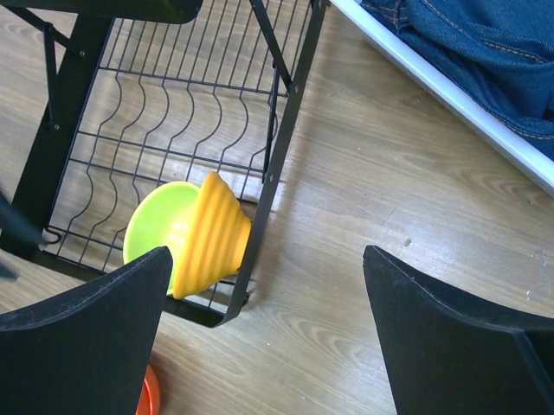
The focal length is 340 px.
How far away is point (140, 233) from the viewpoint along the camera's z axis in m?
0.349

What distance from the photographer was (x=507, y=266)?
1.076 ft

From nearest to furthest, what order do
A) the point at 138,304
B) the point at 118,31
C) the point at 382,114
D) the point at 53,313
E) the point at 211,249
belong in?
the point at 53,313, the point at 138,304, the point at 211,249, the point at 382,114, the point at 118,31

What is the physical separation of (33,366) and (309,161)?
342 millimetres

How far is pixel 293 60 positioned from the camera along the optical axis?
0.407 metres

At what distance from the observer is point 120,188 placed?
438 mm

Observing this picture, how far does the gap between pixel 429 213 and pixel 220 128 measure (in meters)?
0.260

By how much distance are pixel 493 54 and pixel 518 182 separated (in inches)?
6.75

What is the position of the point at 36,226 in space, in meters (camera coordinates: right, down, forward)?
(-0.308, 0.021, 0.427)

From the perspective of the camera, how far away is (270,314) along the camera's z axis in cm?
37.4

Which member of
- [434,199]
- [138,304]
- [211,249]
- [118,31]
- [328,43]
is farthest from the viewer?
[118,31]

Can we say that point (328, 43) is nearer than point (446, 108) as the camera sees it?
No

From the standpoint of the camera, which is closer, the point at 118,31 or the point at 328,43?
the point at 328,43

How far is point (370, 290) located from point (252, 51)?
37.1cm

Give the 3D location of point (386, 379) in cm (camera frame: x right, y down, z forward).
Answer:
(10.8, 17.2, 33.9)

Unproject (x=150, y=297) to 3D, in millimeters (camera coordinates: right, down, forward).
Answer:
(-48, 33, 125)

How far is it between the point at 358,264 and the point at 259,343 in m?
0.140

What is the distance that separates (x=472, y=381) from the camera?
2.62 inches

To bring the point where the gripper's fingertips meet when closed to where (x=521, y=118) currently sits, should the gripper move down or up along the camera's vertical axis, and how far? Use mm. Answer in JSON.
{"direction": "up", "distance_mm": 84}

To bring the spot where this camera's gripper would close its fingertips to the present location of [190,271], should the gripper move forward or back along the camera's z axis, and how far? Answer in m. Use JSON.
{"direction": "forward", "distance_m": 0.133}

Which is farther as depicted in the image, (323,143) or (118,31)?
(118,31)

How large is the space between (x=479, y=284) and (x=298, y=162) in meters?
0.225

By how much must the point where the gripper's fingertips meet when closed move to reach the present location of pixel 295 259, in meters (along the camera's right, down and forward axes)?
(0.024, 0.036, 0.227)

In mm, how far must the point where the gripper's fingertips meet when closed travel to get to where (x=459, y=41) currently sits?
200

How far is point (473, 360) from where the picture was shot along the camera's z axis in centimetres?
6.5

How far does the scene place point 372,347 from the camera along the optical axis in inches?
13.62

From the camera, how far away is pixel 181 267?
0.900 ft
